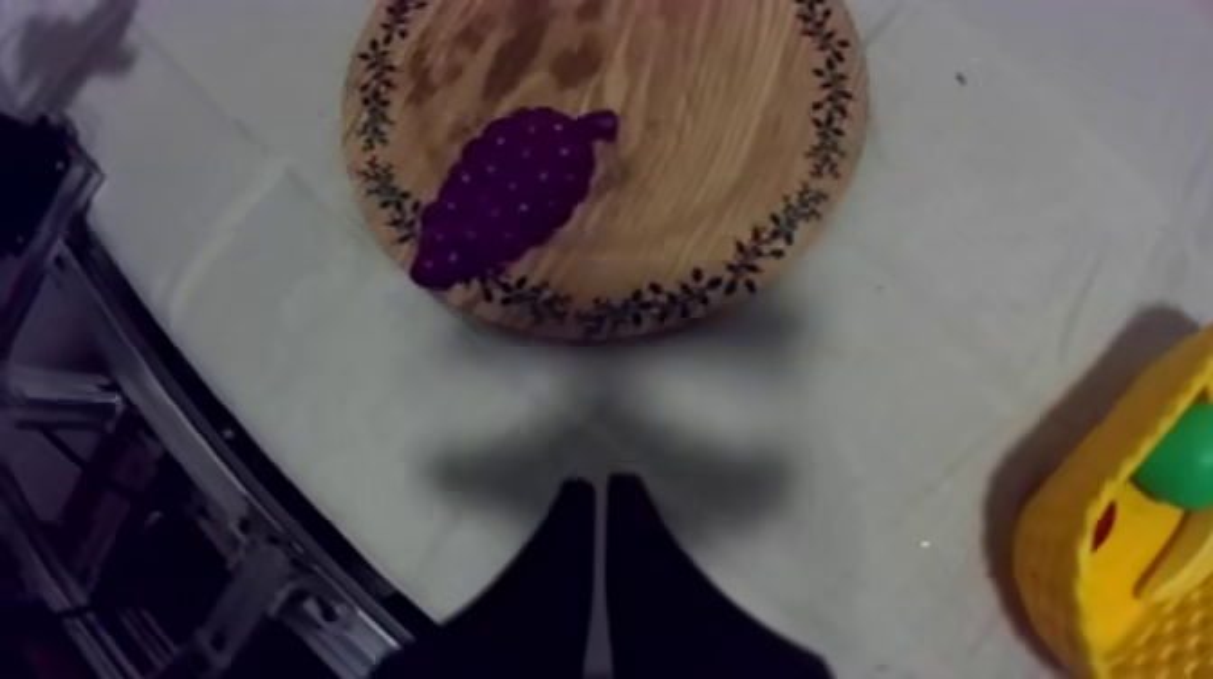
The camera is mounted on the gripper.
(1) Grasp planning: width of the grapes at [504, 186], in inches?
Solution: 2.4 inches
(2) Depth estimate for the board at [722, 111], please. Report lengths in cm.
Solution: 37.3 centimetres
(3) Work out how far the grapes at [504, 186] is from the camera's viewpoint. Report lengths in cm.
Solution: 33.3 centimetres
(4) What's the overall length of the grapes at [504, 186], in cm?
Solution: 10.4 centimetres
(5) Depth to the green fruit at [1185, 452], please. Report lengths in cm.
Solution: 29.2 centimetres
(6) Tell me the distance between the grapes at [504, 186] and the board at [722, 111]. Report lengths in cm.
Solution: 13.1 centimetres
